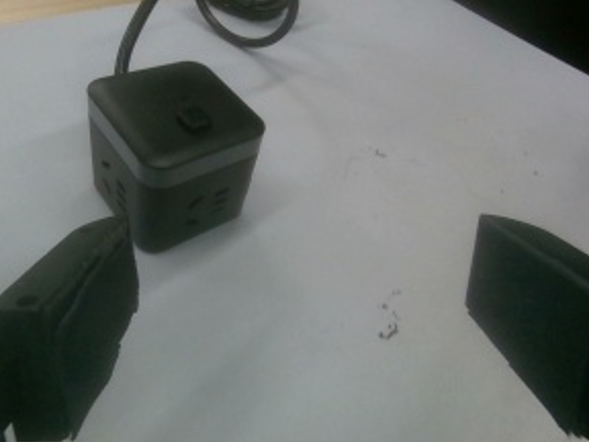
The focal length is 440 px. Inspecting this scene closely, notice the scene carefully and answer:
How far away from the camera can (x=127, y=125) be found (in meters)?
0.165

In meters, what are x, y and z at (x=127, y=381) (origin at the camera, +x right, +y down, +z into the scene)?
(-0.062, 0.060, 0.160)

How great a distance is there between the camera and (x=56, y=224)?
193 mm

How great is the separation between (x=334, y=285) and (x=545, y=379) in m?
0.141

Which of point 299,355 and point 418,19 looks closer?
point 299,355

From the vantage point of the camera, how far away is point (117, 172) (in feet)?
0.592

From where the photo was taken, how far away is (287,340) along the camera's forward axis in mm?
191

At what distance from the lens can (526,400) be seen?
0.209m

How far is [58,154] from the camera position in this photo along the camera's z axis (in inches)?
8.61

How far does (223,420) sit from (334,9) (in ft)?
1.276

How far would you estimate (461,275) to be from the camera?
0.247 m

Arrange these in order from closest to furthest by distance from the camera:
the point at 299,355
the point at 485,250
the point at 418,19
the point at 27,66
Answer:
the point at 485,250 < the point at 299,355 < the point at 27,66 < the point at 418,19

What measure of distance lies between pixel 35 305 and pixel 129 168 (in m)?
0.117

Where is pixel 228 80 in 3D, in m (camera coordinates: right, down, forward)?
(-0.046, -0.097, 0.302)

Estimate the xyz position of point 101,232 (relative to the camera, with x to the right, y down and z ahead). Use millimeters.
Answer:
(-37, 2, 82)

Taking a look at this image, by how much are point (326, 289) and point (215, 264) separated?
54 mm

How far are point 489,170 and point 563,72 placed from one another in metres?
0.238

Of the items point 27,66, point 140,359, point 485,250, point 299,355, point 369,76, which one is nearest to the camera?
point 485,250

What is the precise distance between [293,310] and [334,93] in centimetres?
18.9

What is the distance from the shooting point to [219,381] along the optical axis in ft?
0.562

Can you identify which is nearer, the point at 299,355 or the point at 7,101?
the point at 299,355

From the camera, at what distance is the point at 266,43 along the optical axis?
0.322 m

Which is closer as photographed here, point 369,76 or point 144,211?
point 144,211
